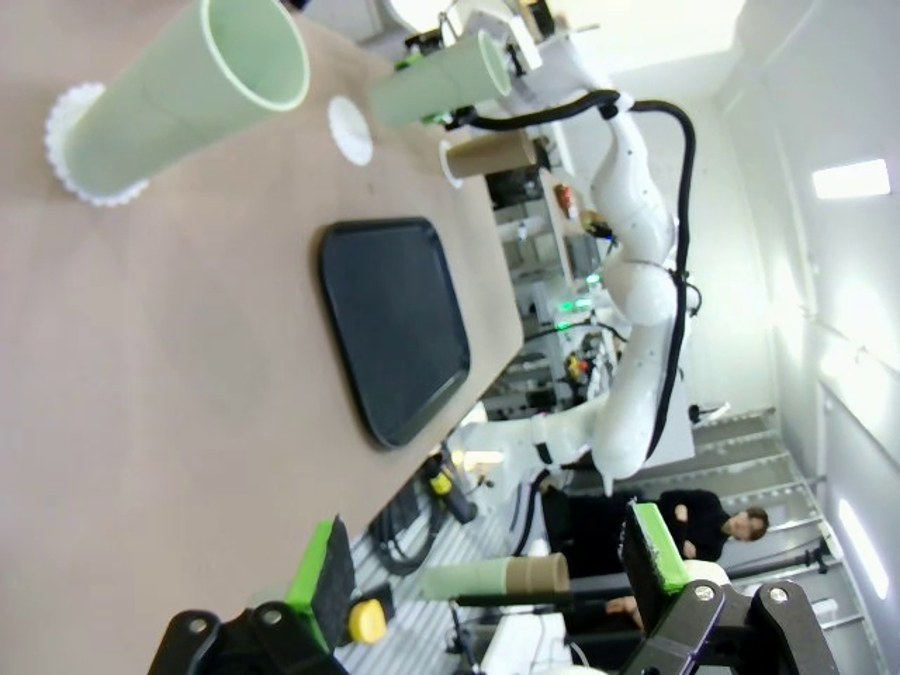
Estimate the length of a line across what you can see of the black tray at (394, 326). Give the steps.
True size ≈ 26.5 cm
Opposite edges: (368, 221), (425, 425)
Apparent size = sqrt((425 - 368)^2 + (425 - 221)^2) = 212 px
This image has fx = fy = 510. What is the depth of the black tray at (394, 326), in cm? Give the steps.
Distance from the camera = focal length * true size / apparent size = 510 * 26.5 / 212 = 63.8 cm
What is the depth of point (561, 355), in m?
2.483
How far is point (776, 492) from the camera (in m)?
3.669
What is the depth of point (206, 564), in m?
0.316
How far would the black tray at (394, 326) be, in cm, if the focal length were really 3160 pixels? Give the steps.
Distance from the camera = focal length * true size / apparent size = 3160 * 26.5 / 212 = 395.0 cm
